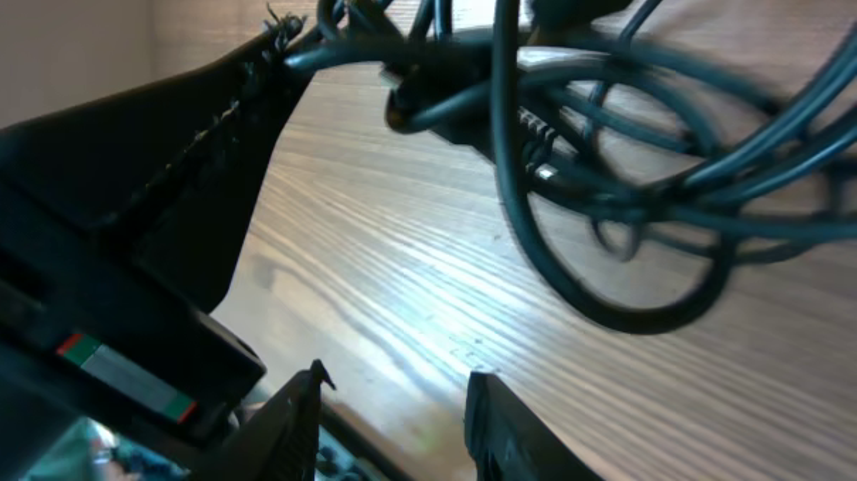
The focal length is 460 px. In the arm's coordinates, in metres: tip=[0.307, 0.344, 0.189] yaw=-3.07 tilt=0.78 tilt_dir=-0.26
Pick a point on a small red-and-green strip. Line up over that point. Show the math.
Small red-and-green strip: pixel (81, 347)
Going straight down, the gripper lands at: (662, 240)
Offset right in the picture ≈ -0.038 m
Offset up in the picture ≈ 0.014 m, ignoring height (the point only appears below the landing spot because of the viewpoint)
Picture right, in the arm's axes = (cos(yaw), sin(yaw)) = (cos(-3.07), sin(-3.07)) = (-0.997, -0.072)
Picture up, in the arm's axes = (-sin(yaw), cos(yaw)) = (0.072, -0.997)
Move = offset right × picture right + offset up × picture up = -0.038 × (-0.997, -0.072) + 0.014 × (0.072, -0.997) = (0.039, -0.011) m
Target = tip + move = (0.307, 0.344) + (0.039, -0.011) = (0.346, 0.333) m
Length of the move = √(0.039² + (-0.011)²) = 0.041 m
Lined up to begin with (within 0.02 m)? 0.041 ≥ 0.02, so no
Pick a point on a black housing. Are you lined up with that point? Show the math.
Black housing: pixel (119, 184)
Going straight down, the gripper lands at: (662, 240)
Offset right in the picture ≈ -0.040 m
Offset up in the picture ≈ 0.043 m
Picture right, in the arm's axes = (cos(yaw), sin(yaw)) = (cos(-3.07), sin(-3.07)) = (-0.997, -0.072)
Picture up, in the arm's axes = (-sin(yaw), cos(yaw)) = (0.072, -0.997)
Move = offset right × picture right + offset up × picture up = -0.040 × (-0.997, -0.072) + 0.043 × (0.072, -0.997) = (0.043, -0.040) m
Target = tip + move = (0.307, 0.344) + (0.043, -0.040) = (0.350, 0.304) m
Length of the move = √(0.043² + (-0.040)²) = 0.059 m
Lined up (within 0.02 m)? 0.059 ≥ 0.02, so no
